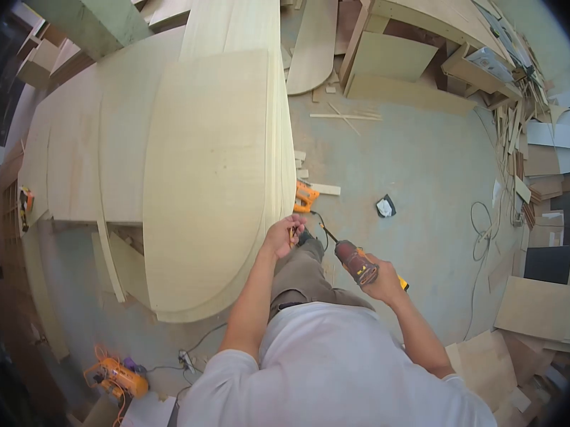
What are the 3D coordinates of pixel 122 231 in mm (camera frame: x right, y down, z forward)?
(-1244, 141, 1347)

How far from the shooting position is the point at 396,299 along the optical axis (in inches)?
15.84

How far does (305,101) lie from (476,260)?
2040mm

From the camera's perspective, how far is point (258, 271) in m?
0.52

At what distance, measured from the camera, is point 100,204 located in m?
0.86

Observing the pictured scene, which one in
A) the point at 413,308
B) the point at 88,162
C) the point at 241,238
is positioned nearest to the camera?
the point at 413,308

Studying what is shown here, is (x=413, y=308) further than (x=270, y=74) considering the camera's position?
No

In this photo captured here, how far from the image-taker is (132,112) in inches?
32.12

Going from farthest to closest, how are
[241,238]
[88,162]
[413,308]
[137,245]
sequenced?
[137,245] > [88,162] > [241,238] > [413,308]

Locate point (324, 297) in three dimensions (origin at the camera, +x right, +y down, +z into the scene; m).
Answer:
(0.108, 0.229, 0.560)

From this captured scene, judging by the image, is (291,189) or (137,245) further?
(137,245)

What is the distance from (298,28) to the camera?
1.35m

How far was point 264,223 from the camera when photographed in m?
0.81

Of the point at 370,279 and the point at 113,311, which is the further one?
the point at 113,311

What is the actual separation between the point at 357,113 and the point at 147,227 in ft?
4.79

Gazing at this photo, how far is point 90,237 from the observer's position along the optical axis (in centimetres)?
136.9

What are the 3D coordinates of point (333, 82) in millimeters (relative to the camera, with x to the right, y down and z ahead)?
(351, -936, 1344)

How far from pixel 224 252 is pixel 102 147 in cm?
93.1

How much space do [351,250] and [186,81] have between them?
3.276 feet

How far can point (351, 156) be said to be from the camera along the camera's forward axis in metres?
1.38

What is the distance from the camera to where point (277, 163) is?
817mm

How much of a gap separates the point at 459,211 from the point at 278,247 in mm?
1737

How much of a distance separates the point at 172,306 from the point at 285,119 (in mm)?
935
